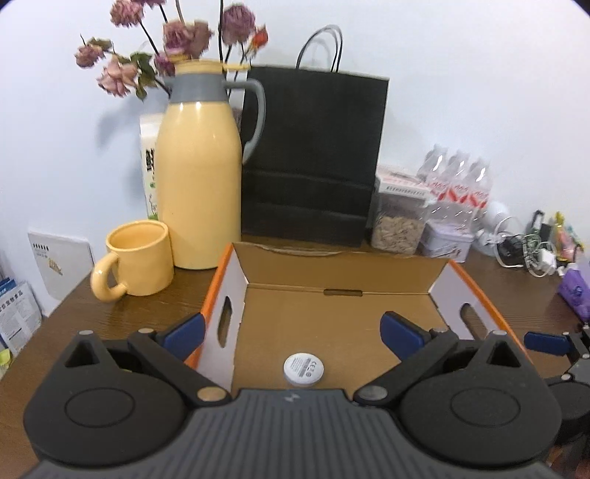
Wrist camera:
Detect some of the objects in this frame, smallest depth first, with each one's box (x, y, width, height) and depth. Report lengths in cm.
1. white round puck: [284, 353, 40, 34], 26.0 cm
2. dried rose: [163, 20, 29, 36], 29.4 cm
3. dried rose: [246, 25, 22, 34], 29.4 cm
4. dried rose: [222, 3, 33, 43], 30.5 cm
5. dried rose: [97, 55, 41, 42], 30.6 cm
6. dried rose: [185, 21, 29, 38], 30.7 cm
7. yellow mug: [90, 220, 84, 81], 31.9 cm
8. dried rose: [154, 52, 21, 24], 32.9 cm
9. yellow thermos jug: [154, 60, 112, 209], 34.5 cm
10. cardboard box: [186, 243, 330, 154], 35.8 cm
11. clear plastic food container: [371, 165, 63, 90], 47.0 cm
12. black paper bag: [241, 66, 148, 180], 49.1 cm
13. clear plastic bottle: [465, 158, 28, 55], 53.5 cm
14. clear plastic bottle: [416, 144, 32, 37], 53.8 cm
15. clear plastic bottle: [445, 150, 27, 77], 55.8 cm

